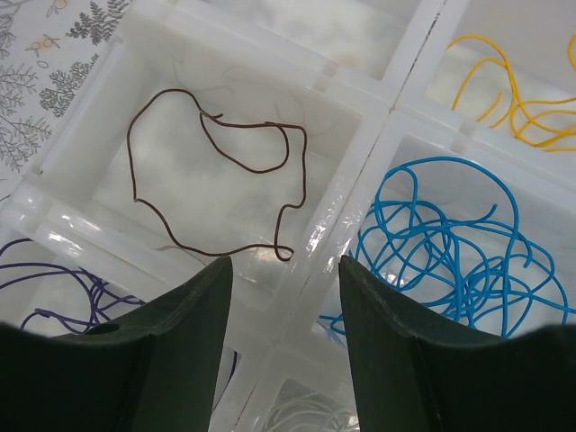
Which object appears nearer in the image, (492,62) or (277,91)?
(277,91)

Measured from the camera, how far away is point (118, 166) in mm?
244

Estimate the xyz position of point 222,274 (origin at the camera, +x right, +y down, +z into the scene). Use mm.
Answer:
(-23, 19, 126)

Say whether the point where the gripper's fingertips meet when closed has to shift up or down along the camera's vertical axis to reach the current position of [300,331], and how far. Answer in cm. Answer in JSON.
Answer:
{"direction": "down", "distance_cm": 2.9}

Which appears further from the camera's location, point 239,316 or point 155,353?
point 239,316

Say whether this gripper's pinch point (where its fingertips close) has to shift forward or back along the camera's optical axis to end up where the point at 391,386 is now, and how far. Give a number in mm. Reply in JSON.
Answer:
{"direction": "back", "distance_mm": 74}

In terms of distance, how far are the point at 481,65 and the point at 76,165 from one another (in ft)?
0.93

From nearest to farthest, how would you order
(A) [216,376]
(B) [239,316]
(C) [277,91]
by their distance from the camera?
(A) [216,376] → (B) [239,316] → (C) [277,91]

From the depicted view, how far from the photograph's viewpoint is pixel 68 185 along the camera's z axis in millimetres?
217

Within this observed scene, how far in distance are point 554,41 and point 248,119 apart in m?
0.20

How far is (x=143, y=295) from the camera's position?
156mm

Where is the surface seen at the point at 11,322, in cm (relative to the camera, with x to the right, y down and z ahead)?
(-17.3, 6.4, 21.8)

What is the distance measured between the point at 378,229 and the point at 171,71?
0.17m

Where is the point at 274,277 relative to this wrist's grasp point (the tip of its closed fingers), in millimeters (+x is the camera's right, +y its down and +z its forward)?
(-8, 18, 82)

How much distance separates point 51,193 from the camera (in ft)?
0.54

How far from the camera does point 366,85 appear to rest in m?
0.17

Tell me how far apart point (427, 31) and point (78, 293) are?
256 mm

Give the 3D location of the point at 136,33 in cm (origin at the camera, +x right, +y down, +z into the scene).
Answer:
(-8.9, -10.8, 20.4)

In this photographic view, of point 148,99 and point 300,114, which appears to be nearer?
point 300,114

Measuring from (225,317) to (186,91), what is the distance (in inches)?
7.19

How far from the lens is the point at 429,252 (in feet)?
0.72

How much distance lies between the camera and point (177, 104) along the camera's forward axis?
9.85 inches

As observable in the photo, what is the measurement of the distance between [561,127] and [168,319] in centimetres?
28.5

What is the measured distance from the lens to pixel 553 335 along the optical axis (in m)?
0.03

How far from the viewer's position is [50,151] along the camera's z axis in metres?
0.20

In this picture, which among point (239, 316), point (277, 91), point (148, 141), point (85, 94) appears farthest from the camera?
point (148, 141)

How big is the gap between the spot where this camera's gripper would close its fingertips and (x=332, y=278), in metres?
0.02
